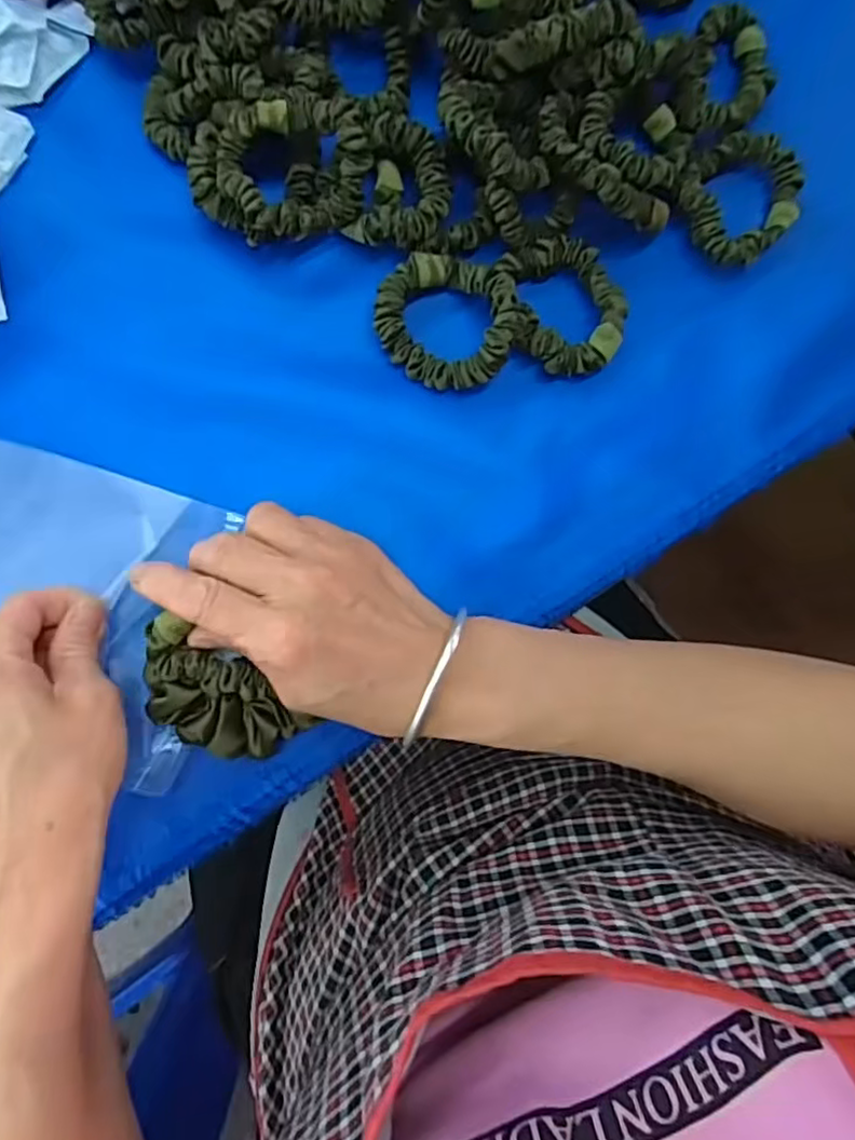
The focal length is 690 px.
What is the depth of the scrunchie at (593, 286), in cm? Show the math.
Edges: (558, 236), (558, 376)
Actual size: about 6.8 cm
Apparent size = 376 - 236 = 140 px
Distance from the camera = focal length * actual size / apparent size = 690 * 6.8 / 140 = 33.5 cm
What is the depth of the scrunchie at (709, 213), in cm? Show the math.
Edges: (741, 129), (741, 266)
Actual size: about 7.0 cm
Apparent size = 266 - 129 = 137 px
Distance from the camera = focal length * actual size / apparent size = 690 * 7.0 / 137 = 35.3 cm
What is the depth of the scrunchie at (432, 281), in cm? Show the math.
Edges: (374, 321), (522, 321)
Actual size: about 7.1 cm
Apparent size = 522 - 374 = 148 px
Distance from the camera = focal length * actual size / apparent size = 690 * 7.1 / 148 = 33.1 cm
